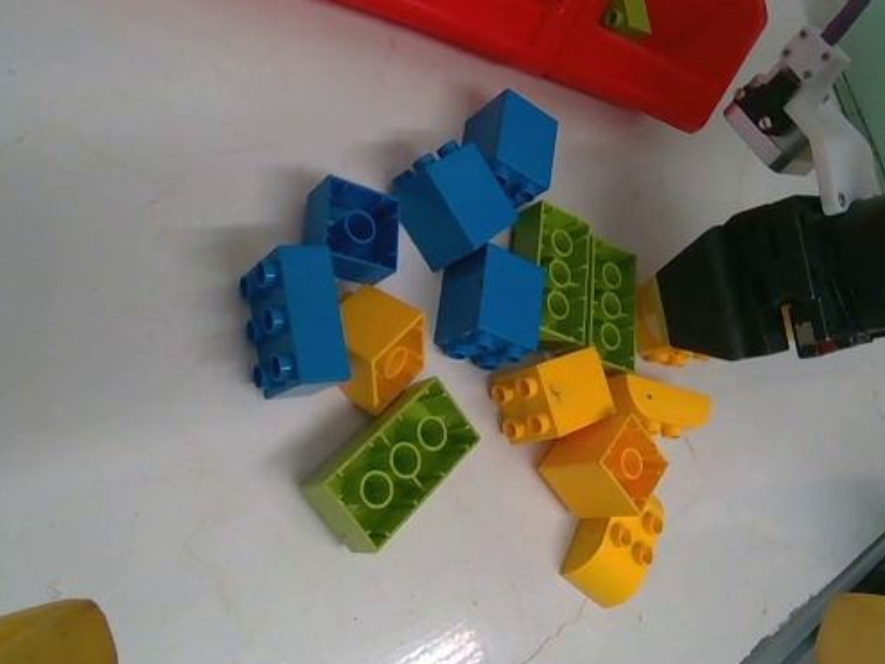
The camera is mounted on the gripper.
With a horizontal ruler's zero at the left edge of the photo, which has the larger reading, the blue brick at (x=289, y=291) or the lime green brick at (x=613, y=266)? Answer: The lime green brick
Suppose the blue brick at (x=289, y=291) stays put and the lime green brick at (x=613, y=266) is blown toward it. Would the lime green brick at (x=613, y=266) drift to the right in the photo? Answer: No
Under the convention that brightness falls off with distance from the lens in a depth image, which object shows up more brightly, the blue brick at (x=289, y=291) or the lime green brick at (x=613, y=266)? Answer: The blue brick
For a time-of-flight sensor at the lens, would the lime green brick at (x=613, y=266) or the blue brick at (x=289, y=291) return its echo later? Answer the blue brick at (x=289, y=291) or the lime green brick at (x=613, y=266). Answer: The lime green brick
